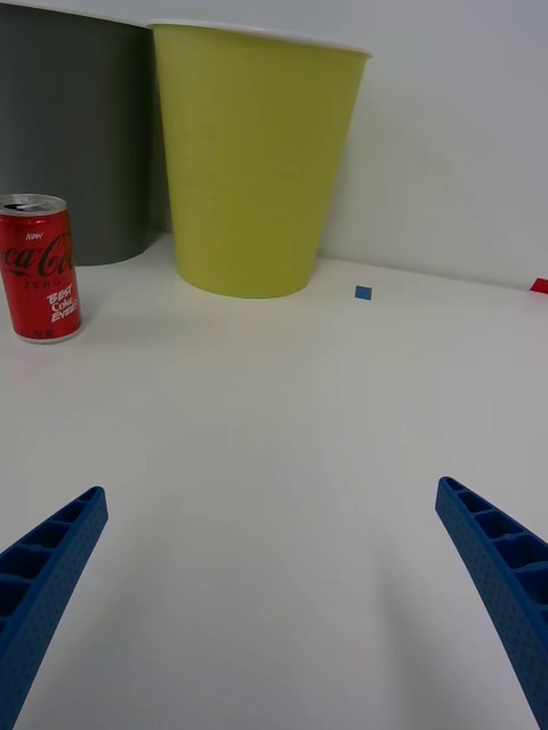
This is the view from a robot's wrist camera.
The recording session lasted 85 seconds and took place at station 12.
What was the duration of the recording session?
The recording session lasted 85 seconds.

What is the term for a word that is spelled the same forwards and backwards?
A palindrome

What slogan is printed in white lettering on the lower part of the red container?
The slogan reads "Best Coke Ever?".

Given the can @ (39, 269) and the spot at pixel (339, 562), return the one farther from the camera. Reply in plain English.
I'd go with the can @ (39, 269).

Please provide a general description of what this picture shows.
The picture shows a white surface with a red drink can, a dark grey bin, a yellow-green bin and small blue and red items, with two blue gripper fingers in the foreground.

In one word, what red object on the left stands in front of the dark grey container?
Can

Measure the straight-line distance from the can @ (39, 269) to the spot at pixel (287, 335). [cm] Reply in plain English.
Around 20.7 centimetres, point to point.

